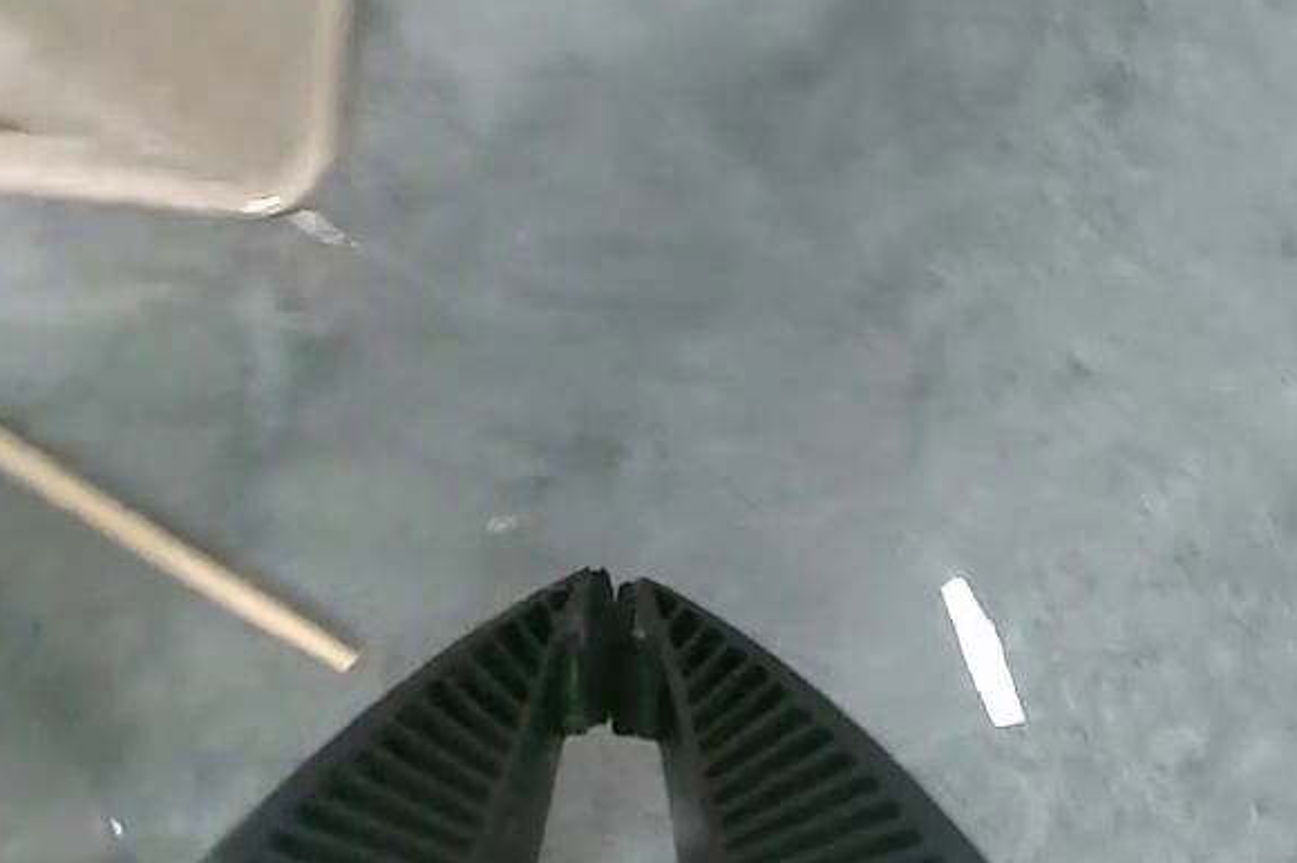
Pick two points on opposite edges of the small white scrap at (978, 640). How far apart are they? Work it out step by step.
True size ≈ 4.4 cm
Opposite edges: (957, 578), (1009, 728)
Size in the image = √((1009 - 957)² + (728 - 578)²) = 159 px
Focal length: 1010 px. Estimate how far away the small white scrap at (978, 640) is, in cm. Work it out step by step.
Depth = focal length · true size / size in the image = 1010 · 4.4 / 159 = 27.9 cm
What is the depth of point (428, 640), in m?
0.262
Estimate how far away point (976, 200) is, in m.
0.266
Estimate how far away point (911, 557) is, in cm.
27.1
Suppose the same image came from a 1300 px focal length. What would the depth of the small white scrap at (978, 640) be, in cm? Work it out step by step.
Depth = focal length · true size / size in the image = 1300 · 4.4 / 159 = 36.0 cm
